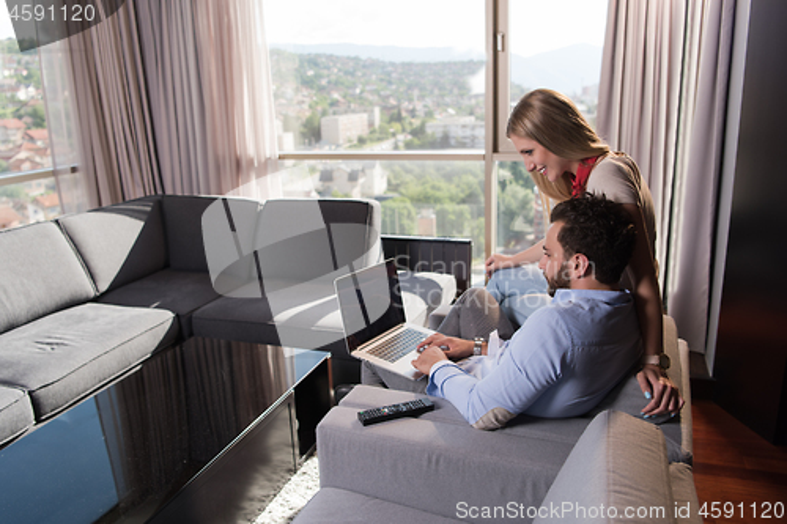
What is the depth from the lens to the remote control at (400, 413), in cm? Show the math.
Opposite edges: (358, 419), (434, 403)
Physical size across the view ≈ 18.8 cm
Size in pixels = √((434 - 358)² + (419 - 403)²) = 78 px
Focal length ≈ 530 px
Depth = focal length · physical size / size in pixels = 530 · 18.8 / 78 = 127.7 cm
